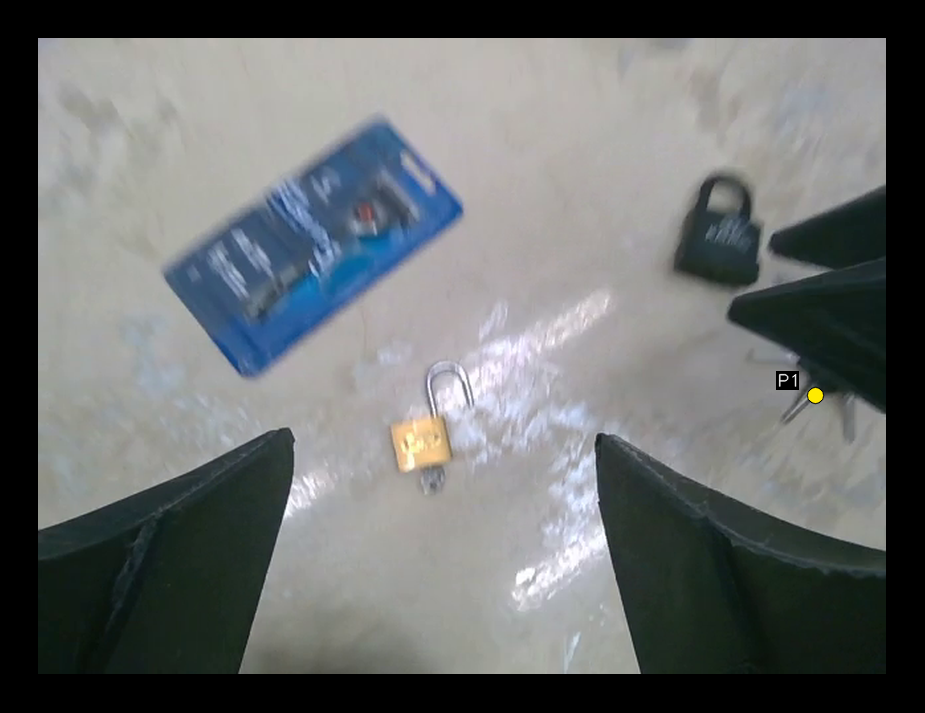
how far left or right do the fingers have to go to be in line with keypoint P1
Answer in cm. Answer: right 26.1
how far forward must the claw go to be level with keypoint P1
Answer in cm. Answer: 14.8
